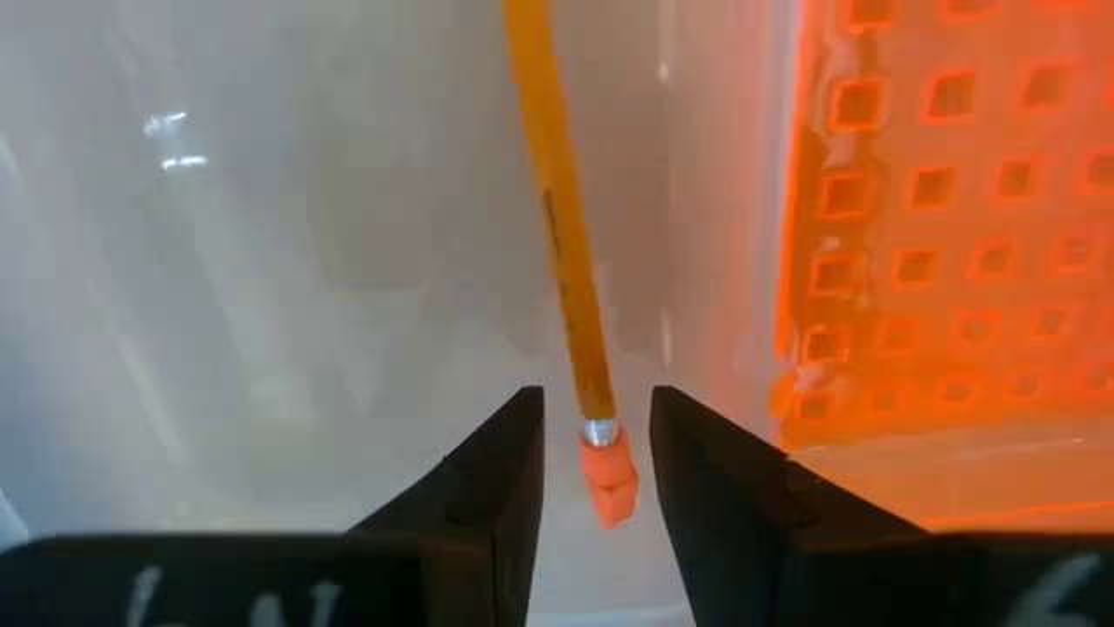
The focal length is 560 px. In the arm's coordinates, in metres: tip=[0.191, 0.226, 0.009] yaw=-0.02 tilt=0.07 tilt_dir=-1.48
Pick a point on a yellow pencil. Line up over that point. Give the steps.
Yellow pencil: at (566, 262)
Spot straight below the gripper: (608, 395)
Gap right in the image: about -0.009 m
Gap up in the image: about 0.027 m
Image right, in the arm's axes = (cos(yaw), sin(yaw)) = (cos(-0.02), sin(-0.02)) = (1.000, -0.020)
Image up, in the arm's axes = (-sin(yaw), cos(yaw)) = (0.020, 1.000)
Move = gap right * image right + gap up * image up = -0.009 * (1.000, -0.020) + 0.027 * (0.020, 1.000) = (-0.008, 0.027) m
New position = tip + move = (0.191, 0.226) + (-0.008, 0.027) = (0.183, 0.253) m
Distance to move = sqrt((-0.008)^2 + 0.027^2) = 0.028 m
Already lined up (within 0.02 m)? 0.028 >= 0.02, so no
